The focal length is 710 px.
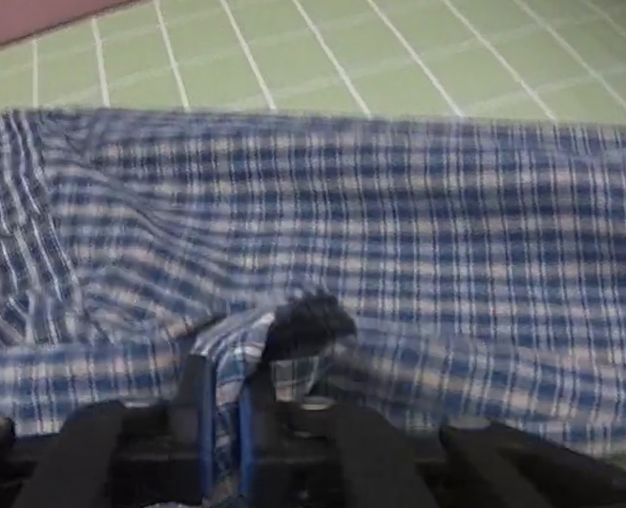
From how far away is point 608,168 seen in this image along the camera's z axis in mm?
237

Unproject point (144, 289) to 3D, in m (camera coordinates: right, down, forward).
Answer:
(-0.056, 0.012, 0.235)

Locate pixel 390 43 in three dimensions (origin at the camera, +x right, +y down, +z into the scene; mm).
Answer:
(41, -106, 350)

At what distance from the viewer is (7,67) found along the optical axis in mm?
375

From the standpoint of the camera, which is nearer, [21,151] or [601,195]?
[601,195]

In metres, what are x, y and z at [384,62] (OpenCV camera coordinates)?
(0.036, -0.093, 0.340)

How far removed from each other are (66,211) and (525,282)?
0.176 m

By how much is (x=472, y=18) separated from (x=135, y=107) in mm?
182

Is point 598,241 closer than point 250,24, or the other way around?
point 598,241

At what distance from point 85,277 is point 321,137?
0.105m

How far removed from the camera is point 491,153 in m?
0.253

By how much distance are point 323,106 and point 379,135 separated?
0.058 meters

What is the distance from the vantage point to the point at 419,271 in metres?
0.250

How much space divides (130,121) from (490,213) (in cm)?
16.3

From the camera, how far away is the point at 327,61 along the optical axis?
34.4 cm

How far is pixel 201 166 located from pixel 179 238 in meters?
0.036

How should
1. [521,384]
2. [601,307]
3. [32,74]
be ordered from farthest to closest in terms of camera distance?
[32,74] > [601,307] > [521,384]

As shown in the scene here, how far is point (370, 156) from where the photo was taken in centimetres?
26.6

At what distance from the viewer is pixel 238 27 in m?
0.375

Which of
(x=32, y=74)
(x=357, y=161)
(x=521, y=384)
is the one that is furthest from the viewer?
(x=32, y=74)

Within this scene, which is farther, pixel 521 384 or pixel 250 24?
pixel 250 24

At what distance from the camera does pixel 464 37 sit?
347 millimetres

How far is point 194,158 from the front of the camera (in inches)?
11.25
